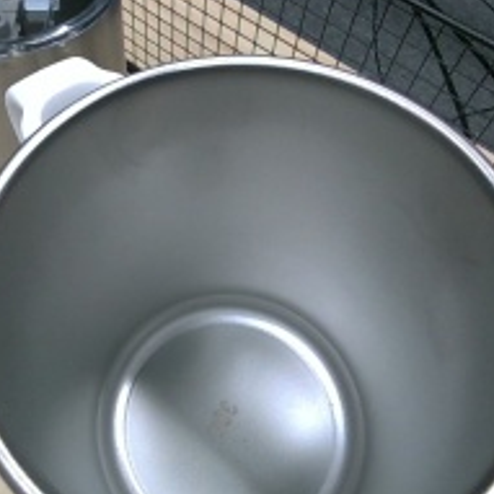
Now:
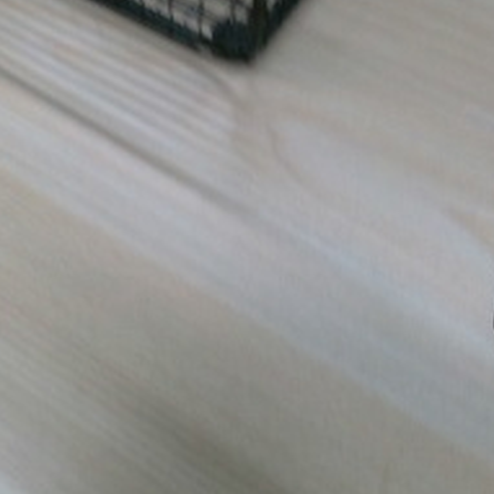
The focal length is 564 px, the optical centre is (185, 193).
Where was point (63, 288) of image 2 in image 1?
out of view
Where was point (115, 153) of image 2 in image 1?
out of view
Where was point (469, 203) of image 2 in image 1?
out of view
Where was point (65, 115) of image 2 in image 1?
out of view
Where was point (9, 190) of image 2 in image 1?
out of view
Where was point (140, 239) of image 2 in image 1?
out of view
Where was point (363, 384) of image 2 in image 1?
out of view
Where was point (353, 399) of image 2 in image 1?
out of view
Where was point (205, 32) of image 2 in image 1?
out of view
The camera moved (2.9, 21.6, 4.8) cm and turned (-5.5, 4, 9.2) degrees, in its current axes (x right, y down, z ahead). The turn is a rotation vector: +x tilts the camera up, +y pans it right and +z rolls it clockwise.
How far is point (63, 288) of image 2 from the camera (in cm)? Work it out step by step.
In image 1: out of view, so can't triangulate
Depth: about 17.8 cm
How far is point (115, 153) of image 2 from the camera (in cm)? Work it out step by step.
In image 1: out of view, so can't triangulate
Depth: about 20.1 cm
